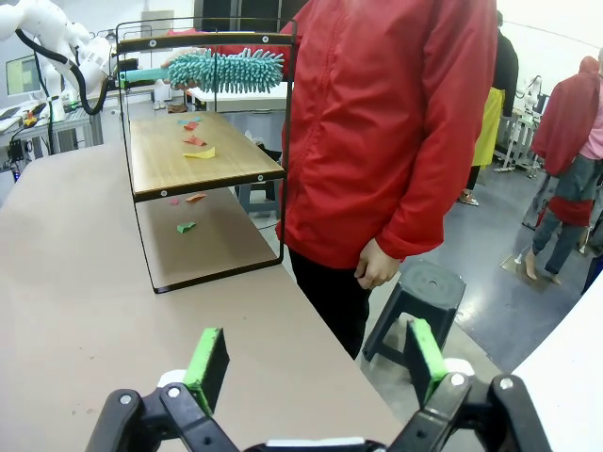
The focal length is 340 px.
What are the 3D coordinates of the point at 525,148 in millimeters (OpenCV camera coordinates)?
(2709, -1045, 3328)

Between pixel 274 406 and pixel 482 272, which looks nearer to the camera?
pixel 274 406

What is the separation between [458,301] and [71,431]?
1212 mm

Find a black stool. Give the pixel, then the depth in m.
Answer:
[423, 292], 1.179 m

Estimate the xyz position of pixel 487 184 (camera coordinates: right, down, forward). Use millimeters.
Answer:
(1895, -521, 3006)

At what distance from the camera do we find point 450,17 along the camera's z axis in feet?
1.307

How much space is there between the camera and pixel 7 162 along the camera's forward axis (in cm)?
146.0

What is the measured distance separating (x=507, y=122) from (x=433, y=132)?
3859 mm

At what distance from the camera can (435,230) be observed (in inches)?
21.04

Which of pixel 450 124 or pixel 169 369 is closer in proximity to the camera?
pixel 169 369

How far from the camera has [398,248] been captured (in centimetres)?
55.3

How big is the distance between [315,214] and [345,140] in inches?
5.79

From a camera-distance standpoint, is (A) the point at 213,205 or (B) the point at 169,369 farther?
(A) the point at 213,205

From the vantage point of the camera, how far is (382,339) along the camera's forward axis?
1.363 meters

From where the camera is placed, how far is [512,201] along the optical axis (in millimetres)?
2683

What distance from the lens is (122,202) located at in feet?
2.464

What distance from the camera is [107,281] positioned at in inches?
19.94

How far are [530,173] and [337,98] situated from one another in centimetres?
391.9
